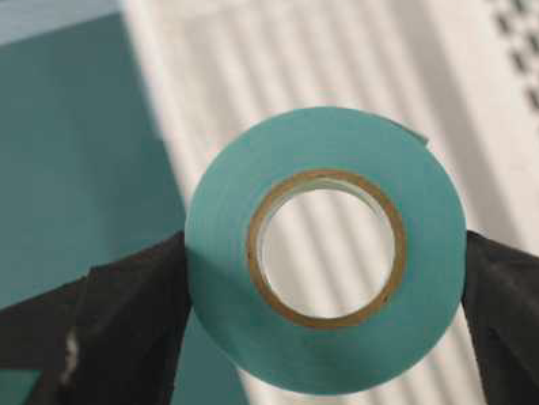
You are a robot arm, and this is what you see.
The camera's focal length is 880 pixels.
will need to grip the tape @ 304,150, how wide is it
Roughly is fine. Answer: For the tape @ 304,150, the width is 0.05 metres.
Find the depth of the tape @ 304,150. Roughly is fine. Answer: The tape @ 304,150 has a depth from the camera of 0.15 metres.
